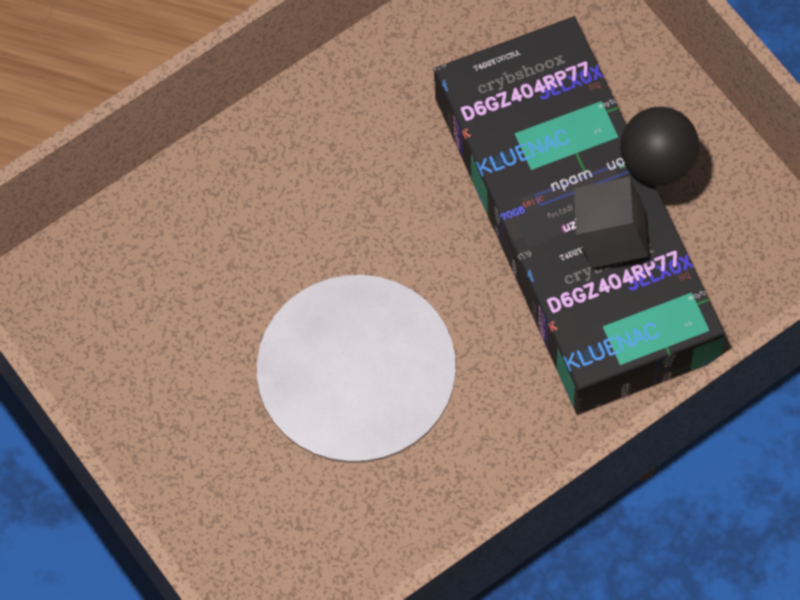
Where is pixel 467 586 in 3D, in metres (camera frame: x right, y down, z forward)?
(0.033, 0.139, 1.481)

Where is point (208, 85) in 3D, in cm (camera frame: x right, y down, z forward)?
(-9.9, -11.1, 157.3)

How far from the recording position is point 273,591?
1.506 meters

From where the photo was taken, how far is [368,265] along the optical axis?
157.1 cm

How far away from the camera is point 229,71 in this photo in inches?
62.01

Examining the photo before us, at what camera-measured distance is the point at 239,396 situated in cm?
154.6

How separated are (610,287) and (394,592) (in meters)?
0.202

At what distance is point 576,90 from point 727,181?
9.4cm

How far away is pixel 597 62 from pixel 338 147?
14.5cm

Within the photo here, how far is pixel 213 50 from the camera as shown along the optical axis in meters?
1.544

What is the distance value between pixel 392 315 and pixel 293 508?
11.3cm

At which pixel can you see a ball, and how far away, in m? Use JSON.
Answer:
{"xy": [660, 146], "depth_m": 1.510}

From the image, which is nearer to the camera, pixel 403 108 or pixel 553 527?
pixel 553 527

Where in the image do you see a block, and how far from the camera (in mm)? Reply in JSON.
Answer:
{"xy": [610, 222], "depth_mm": 1493}

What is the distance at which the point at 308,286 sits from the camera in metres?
1.568

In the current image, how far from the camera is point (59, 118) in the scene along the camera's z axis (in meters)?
1.612

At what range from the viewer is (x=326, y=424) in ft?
5.033
